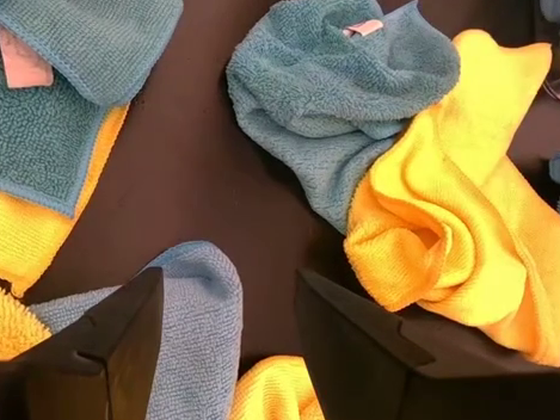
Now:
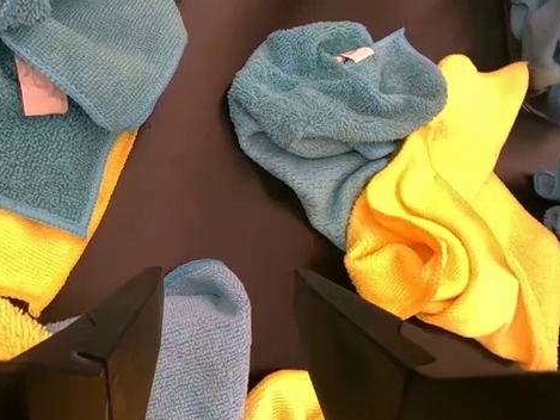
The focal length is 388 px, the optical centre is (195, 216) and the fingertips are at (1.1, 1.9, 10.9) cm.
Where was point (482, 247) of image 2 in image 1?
[490, 233]
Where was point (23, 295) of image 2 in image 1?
[6, 274]
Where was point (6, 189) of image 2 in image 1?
out of view
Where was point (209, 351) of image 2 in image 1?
[197, 336]
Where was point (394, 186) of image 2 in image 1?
[400, 168]
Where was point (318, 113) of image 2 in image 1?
[320, 90]
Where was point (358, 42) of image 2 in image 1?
[367, 14]
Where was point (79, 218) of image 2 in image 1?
[66, 197]
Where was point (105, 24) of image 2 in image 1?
out of view
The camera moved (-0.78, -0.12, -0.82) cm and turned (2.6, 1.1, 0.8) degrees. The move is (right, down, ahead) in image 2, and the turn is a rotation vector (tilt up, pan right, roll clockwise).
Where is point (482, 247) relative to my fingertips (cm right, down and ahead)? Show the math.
Match in image 1: (490, 233)
Lens distortion: small
Without the rotation = (490, 233) rotated by (-2.6, -1.1, -0.8) degrees = (480, 246)
Shift in x = 480 - 482 = -2 px, too small to triangulate
Depth by eye ~ 24.7 cm
Right of the camera ~ 18.5 cm
Down from the camera ~ 2.0 cm
Offset = (right, down, depth) - fingertips = (18.5, 2.0, 24.7) - (1.1, 1.9, 10.9) = (17.4, 0.1, 13.8) cm
Would the fingertips close on that exact spot? no
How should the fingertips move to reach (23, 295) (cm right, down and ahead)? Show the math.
Match in image 1: (6, 274)
Lens distortion: small
Without the rotation = (6, 274) rotated by (-2.6, -1.1, -0.8) degrees = (-4, 296)
Shift in x = -4 - 23 = -27 px
Pixels from centre = -4 - 195 = -199 px
Depth = (focal length * move right - pixels from centre * move ahead) / shift = (388 * (-0.78) - (-199) * (-0.82)) / (-27) = (-302.64 - 163.18) / (-27) = -465.82 / (-27) = 17.3 cm
Right of the camera ~ -7.8 cm
Down from the camera ~ 3.6 cm
Offset = (right, down, depth) - fingertips = (-7.8, 3.6, 17.3) - (1.1, 1.9, 10.9) = (-8.9, 1.7, 6.4) cm
Would the fingertips close on that exact spot? no
